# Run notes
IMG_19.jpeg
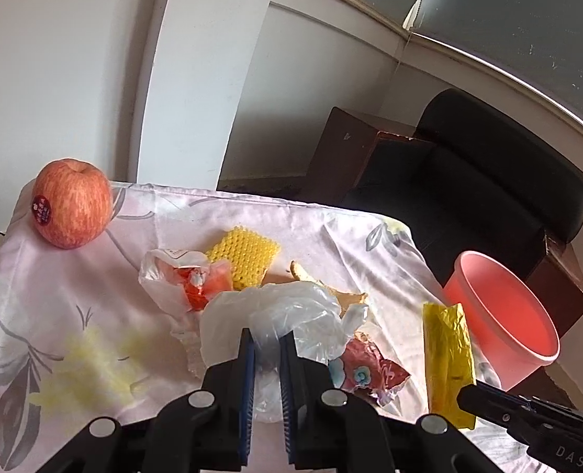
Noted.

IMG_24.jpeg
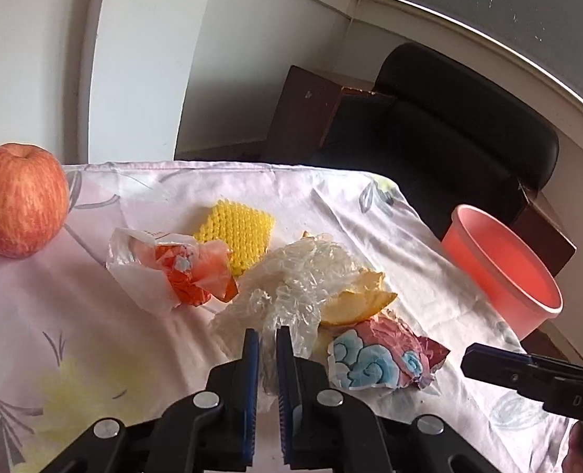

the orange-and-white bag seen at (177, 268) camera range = 17 cm
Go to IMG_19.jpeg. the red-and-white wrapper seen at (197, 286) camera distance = 24 cm
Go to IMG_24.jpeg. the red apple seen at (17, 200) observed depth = 14 cm
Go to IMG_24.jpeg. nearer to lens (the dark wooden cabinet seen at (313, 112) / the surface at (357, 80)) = the dark wooden cabinet seen at (313, 112)
